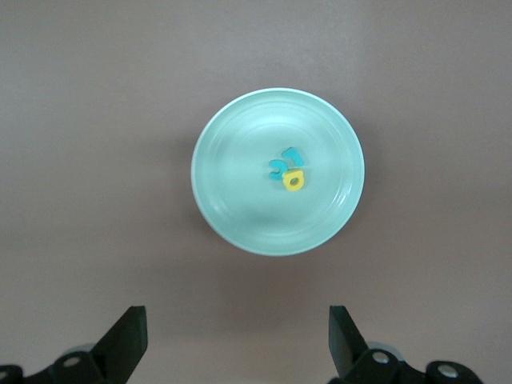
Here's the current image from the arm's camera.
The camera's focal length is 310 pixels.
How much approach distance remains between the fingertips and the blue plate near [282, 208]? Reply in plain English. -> That'd be 23 centimetres.
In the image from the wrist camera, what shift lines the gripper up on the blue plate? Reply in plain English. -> About 4 centimetres to the right and 3 centimetres up.
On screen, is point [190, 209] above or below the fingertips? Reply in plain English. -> Point [190, 209] appears above the fingertips in the frame.
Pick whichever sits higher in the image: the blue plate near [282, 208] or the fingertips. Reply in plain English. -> The blue plate near [282, 208] is higher in the image.
